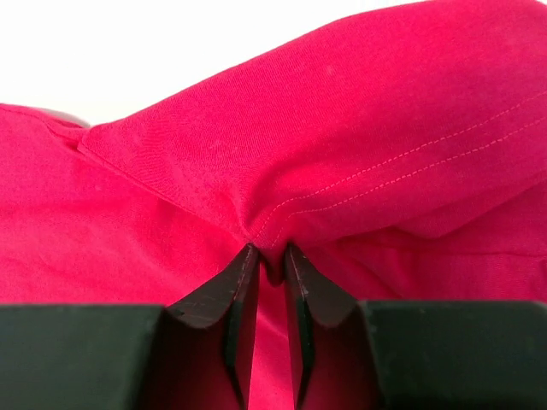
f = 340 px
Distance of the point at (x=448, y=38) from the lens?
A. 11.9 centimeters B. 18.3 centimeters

A

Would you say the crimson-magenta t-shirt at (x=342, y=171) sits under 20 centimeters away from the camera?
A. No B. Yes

B

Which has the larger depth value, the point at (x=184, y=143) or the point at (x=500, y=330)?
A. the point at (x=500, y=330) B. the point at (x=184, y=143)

B

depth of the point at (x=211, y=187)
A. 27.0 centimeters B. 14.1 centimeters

B

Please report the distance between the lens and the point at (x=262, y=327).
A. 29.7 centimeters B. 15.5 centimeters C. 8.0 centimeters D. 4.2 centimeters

B

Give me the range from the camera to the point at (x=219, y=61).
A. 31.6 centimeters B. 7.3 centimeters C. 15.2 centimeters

C

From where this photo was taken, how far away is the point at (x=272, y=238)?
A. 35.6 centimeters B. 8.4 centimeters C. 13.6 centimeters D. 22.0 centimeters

C

